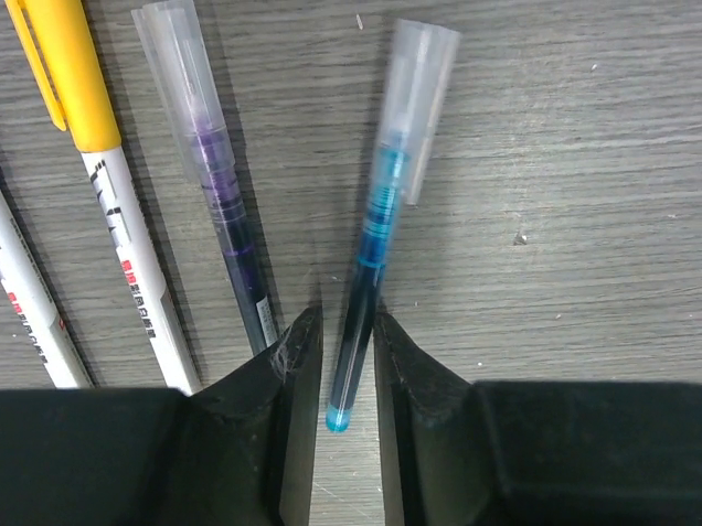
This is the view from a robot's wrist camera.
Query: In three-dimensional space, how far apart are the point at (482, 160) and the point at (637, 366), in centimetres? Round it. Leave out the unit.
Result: 11
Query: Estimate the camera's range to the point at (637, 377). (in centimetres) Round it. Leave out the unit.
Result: 16
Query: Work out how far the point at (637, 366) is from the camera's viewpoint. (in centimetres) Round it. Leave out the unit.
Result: 16
